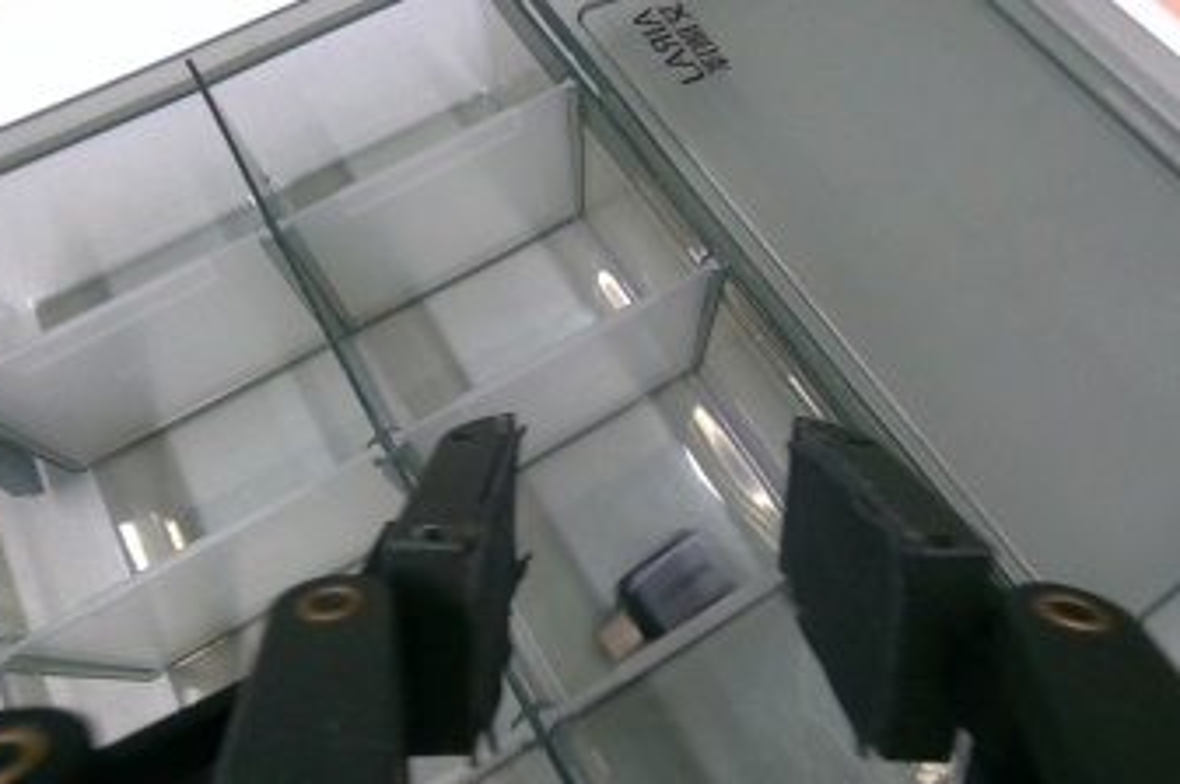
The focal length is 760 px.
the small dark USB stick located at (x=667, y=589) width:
1.4 cm
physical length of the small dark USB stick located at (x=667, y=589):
2.8 cm
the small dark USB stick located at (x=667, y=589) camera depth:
14.9 cm
